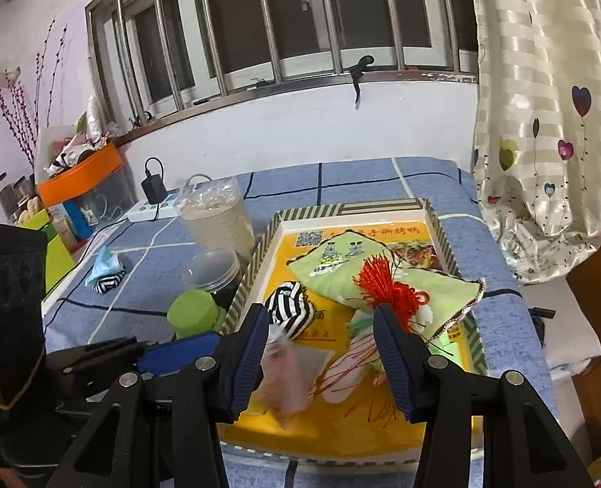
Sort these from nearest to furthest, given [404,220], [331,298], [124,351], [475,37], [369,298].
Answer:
[124,351] < [369,298] < [331,298] < [404,220] < [475,37]

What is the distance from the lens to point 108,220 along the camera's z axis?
654 mm

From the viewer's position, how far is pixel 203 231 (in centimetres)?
30.8

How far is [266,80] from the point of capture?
1.901ft

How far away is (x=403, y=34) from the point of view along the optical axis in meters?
0.480

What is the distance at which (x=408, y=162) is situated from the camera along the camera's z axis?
53.4cm

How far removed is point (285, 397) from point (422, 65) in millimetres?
719

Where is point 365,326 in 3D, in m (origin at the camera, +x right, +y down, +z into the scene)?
(0.055, 0.072, 0.221)

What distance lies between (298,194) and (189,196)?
0.243m

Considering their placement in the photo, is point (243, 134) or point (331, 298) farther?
point (243, 134)

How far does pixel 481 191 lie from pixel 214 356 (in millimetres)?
721

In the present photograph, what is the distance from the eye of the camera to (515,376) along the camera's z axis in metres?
0.056

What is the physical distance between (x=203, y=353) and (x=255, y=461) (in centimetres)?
10.4

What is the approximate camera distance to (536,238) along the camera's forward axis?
1.627ft

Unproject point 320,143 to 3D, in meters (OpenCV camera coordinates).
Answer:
(0.044, -0.236, 0.606)

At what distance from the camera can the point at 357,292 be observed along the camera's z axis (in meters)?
0.237

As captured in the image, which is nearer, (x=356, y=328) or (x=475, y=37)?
(x=356, y=328)

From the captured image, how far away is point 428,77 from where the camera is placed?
0.473 metres

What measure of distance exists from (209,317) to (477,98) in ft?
2.263

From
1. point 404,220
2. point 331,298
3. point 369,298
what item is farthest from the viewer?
point 404,220

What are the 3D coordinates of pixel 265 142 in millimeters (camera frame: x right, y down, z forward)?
(-88, -246, 624)

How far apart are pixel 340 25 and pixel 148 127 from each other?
0.583m
